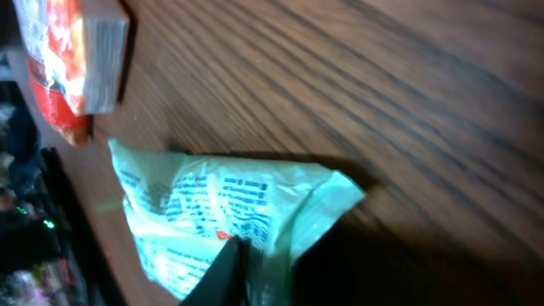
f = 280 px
camera to the point at (x=103, y=89) distance pls
I need it in inches. Leave out the unit. -> 6.7
Is the point at (x=349, y=33) nearer than 4 inches to the camera or not? -> Yes.
Determine whether the point at (x=261, y=160) is positioned farther from the camera than the point at (x=113, y=260). -> No.
What's the 3D distance the point at (x=372, y=224) to the point at (x=349, y=33)? I need it in inches. Leave out the unit. -> 2.0
What distance separates the point at (x=123, y=17) from the camera? I need it in inches. Leave out the unit. -> 5.6
What depth would a depth sensor at the camera report for the point at (x=372, y=224)? I need it in inches. Leave out the unit. -> 3.0
Distance of the point at (x=195, y=110) from the lens? I need it in inches. Leave out the unit. -> 4.9
how far apart the point at (x=123, y=17) and the point at (x=113, y=260)
I need it in inches. Leave out the unit. -> 10.5
